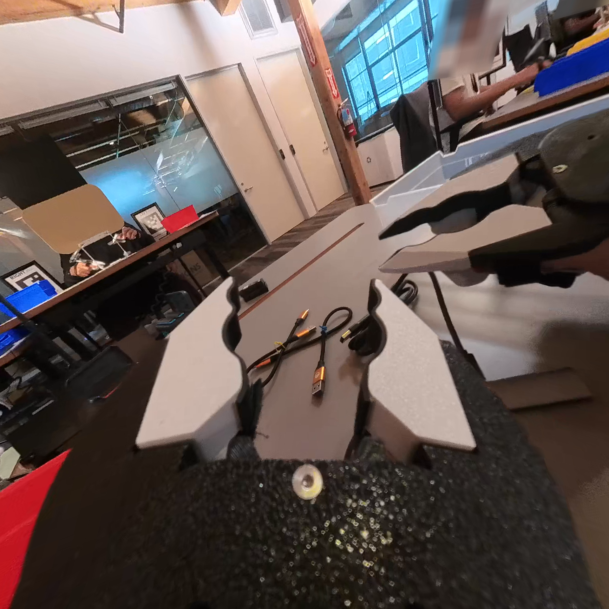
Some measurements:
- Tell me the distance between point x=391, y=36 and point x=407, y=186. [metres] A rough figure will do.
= 5.8
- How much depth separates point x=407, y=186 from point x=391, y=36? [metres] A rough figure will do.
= 3.8
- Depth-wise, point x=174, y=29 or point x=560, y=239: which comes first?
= point x=560, y=239
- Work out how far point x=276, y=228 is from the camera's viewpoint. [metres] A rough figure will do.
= 4.4
